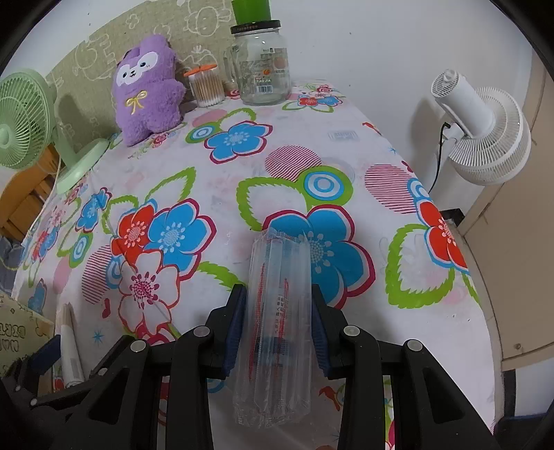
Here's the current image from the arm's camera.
The picture puts pixel <444, 340> at a depth of 94 mm.
Checking pixel <285, 66> against pixel <131, 215>, the one with less depth is pixel <131, 215>.
The distance from the camera to pixel <133, 324> comes out to 125 mm.
Pixel <254, 128> and pixel <133, 324> are 248 mm apart.
From the look of it, pixel <354, 97> is 407 mm from the camera.
Relative to the camera, pixel <445, 247> sits at a depth of 129 mm.
In the real scene, pixel <445, 247> and pixel <131, 215> are separated by 294 mm, point to point.
